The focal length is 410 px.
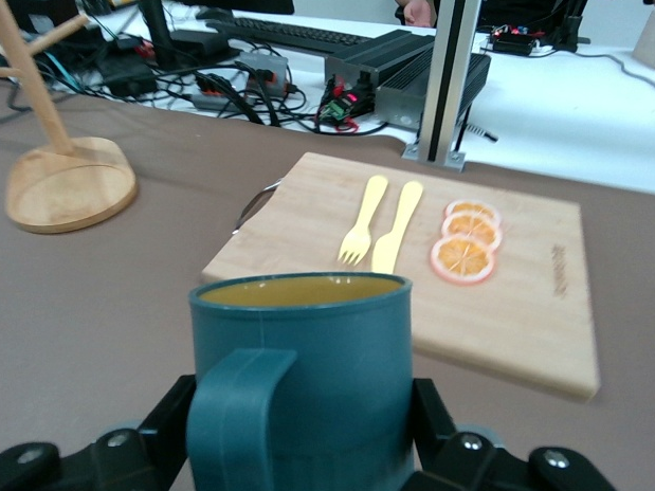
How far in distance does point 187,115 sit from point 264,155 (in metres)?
0.191

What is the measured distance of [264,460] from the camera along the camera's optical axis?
9.0 centimetres

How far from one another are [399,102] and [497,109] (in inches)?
7.96

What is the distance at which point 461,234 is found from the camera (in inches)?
15.66

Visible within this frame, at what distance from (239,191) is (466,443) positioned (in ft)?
1.435

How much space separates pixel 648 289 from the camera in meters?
0.374

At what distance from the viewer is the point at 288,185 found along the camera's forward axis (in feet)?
1.577

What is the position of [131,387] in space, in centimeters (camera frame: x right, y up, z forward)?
(-14.7, -10.7, 30.5)

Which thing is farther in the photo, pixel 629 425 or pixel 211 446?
pixel 629 425

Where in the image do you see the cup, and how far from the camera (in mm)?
(304, 385), 108 mm

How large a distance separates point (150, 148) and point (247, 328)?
555 mm

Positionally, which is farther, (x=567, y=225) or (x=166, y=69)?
(x=166, y=69)

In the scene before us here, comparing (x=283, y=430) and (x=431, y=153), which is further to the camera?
(x=431, y=153)

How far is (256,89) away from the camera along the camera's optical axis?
0.698 meters

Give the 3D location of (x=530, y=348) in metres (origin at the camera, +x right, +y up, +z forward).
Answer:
(0.155, -0.079, 0.309)

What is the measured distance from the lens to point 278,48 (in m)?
0.974

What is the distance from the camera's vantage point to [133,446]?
0.106m

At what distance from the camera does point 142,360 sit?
0.323 meters
